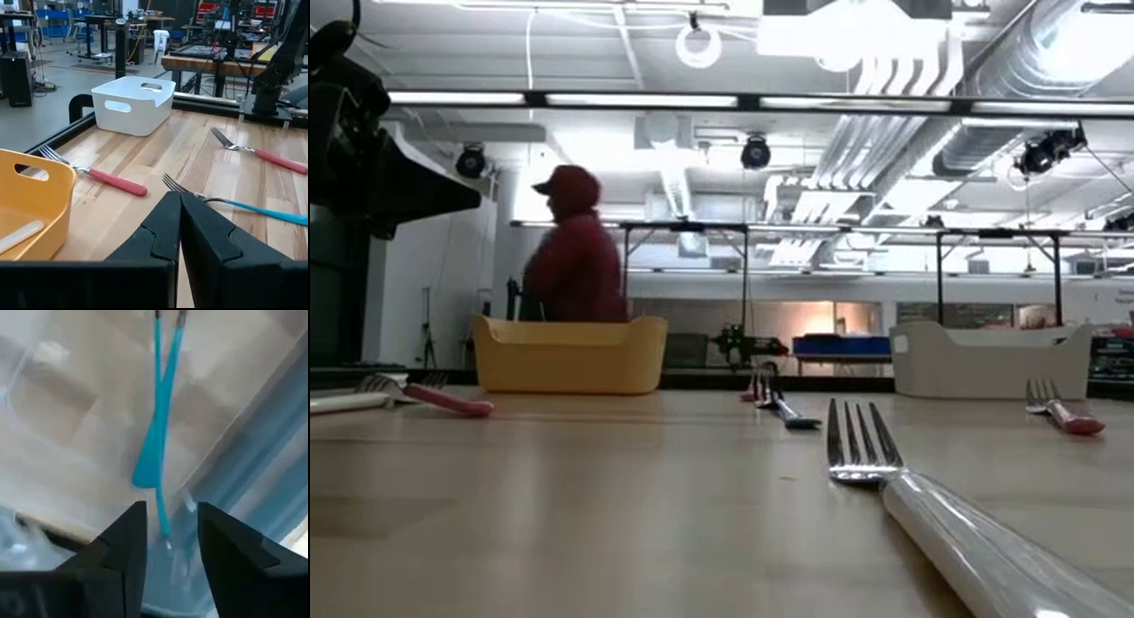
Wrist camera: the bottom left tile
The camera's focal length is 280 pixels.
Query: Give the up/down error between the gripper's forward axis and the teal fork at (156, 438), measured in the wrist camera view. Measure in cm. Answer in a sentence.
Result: In the gripper's frame, the teal fork at (156, 438) sits relative to its pointing line, up or down, at 1.1cm up.
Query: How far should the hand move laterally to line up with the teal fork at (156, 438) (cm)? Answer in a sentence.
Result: I need to move sideways to line up with the teal fork at (156, 438), and the move is 0.6cm left.
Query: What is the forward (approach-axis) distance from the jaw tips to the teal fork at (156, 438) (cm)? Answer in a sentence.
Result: For the fingertips to be even with the teal fork at (156, 438), the arm must advance 6.9cm.
